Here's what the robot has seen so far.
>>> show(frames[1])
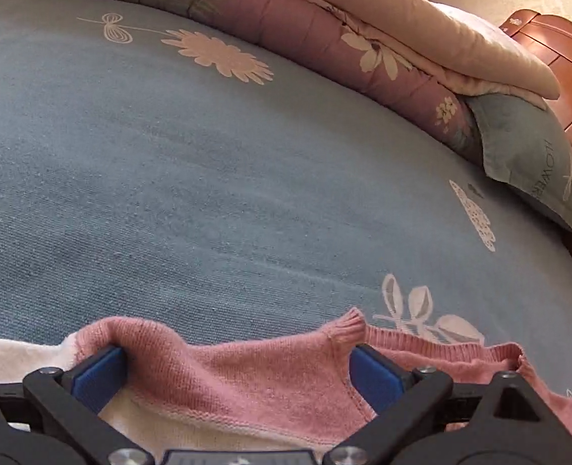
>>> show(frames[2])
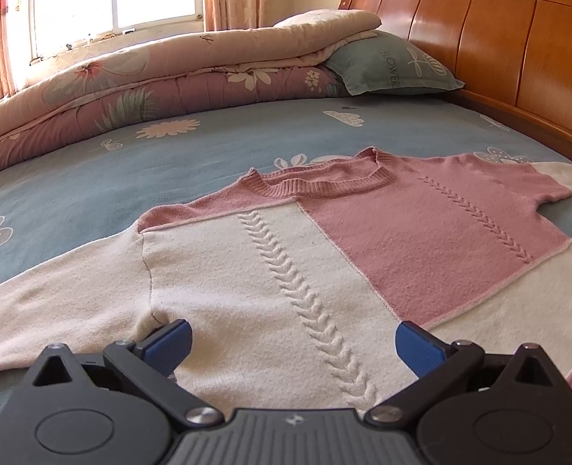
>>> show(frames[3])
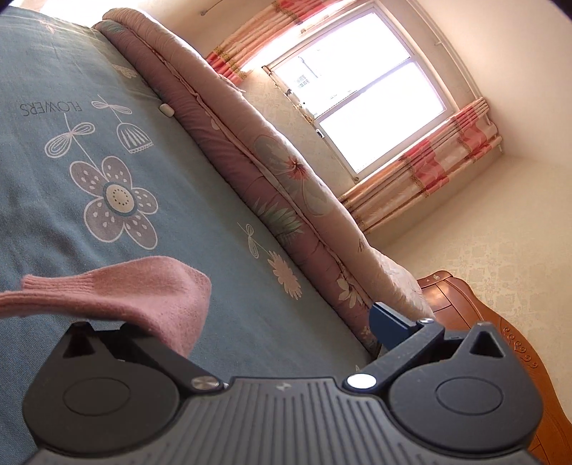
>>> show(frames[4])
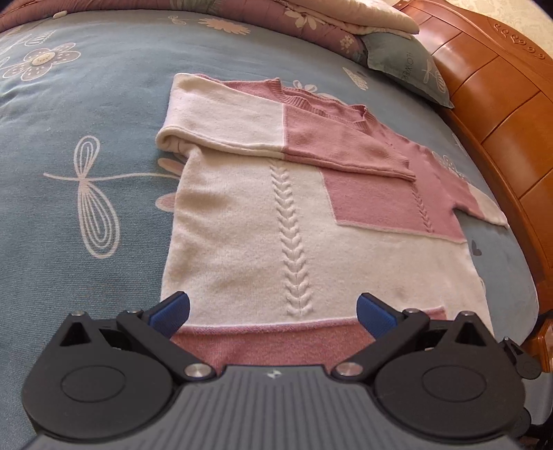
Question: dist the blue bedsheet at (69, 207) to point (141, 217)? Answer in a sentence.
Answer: Going straight from the blue bedsheet at (69, 207) to point (141, 217) covers 6.8 cm.

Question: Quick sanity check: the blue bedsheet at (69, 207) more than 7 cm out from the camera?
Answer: Yes.

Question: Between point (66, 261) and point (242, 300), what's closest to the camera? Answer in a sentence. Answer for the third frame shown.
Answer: Looking at point (66, 261) and point (242, 300), the camera sits closer to point (66, 261).

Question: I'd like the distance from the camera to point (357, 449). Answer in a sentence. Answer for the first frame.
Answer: Point (357, 449) has a depth from the camera of 6.3 cm.

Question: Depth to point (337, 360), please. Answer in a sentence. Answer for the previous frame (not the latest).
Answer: The depth at point (337, 360) is 64.8 cm.

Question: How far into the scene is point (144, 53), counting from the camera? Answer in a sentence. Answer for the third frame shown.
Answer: The estimated depth of point (144, 53) from the camera is 63.5 cm.

